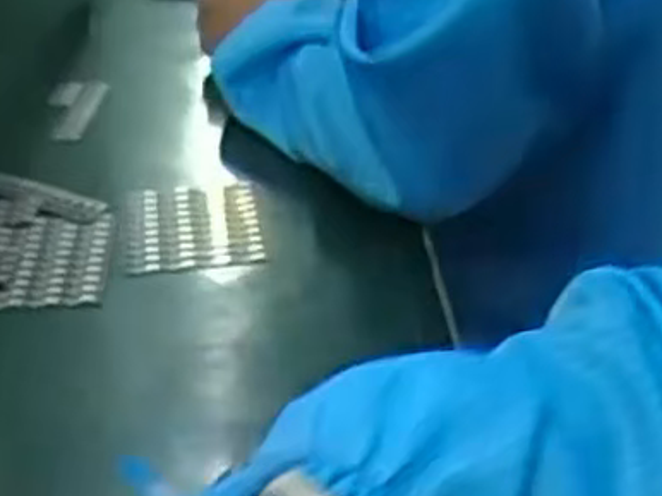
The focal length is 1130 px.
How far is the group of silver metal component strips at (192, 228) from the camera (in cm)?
67.5
